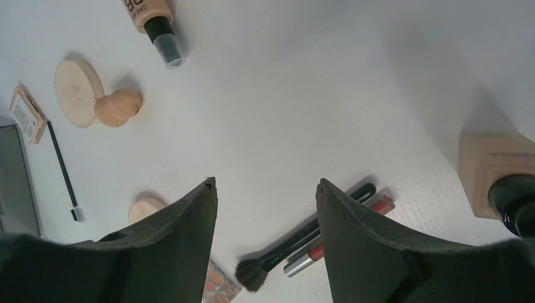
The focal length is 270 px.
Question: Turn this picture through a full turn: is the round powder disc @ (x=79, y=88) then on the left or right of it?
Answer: left

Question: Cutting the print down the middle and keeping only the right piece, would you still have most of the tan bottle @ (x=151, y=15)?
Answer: no

